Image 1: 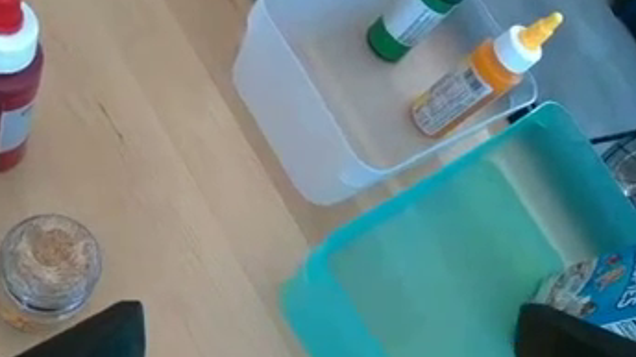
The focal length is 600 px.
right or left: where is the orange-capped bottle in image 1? right
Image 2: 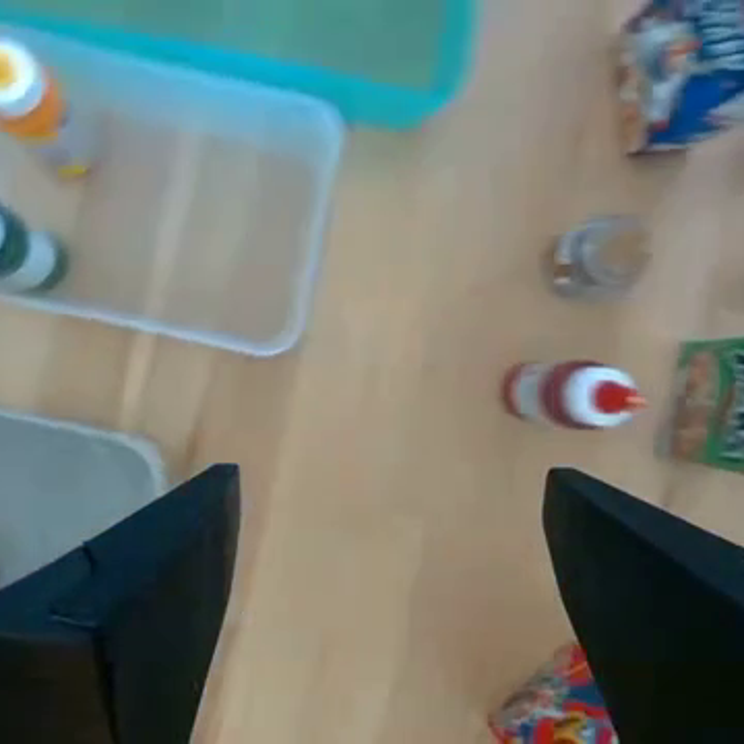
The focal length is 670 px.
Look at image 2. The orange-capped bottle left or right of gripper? left
